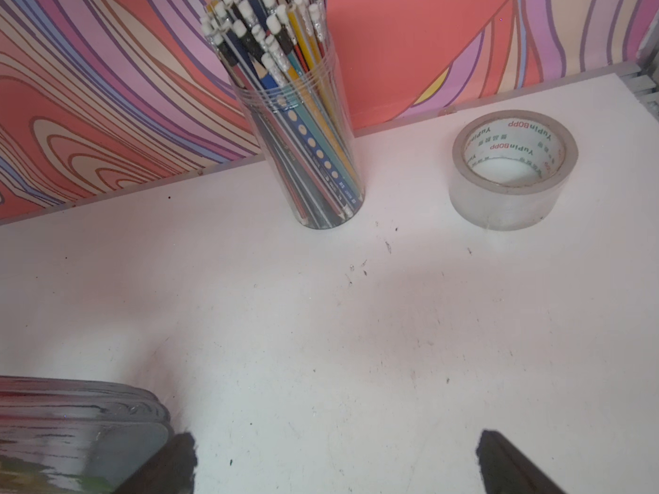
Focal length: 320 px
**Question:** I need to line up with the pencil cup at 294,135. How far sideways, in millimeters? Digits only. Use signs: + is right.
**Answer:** -38

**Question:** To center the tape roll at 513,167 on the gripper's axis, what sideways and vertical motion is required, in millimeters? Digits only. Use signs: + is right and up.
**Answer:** (177, 30)

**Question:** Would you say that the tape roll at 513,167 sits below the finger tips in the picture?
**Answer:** No

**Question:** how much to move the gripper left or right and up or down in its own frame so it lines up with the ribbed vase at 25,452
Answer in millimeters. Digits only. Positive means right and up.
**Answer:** (-178, -78)

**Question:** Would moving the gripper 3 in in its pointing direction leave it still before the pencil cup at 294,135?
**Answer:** Yes

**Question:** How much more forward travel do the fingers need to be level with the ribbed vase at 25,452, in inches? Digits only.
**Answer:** 2.1

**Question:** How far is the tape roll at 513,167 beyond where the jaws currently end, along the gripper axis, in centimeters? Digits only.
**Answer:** 27.3

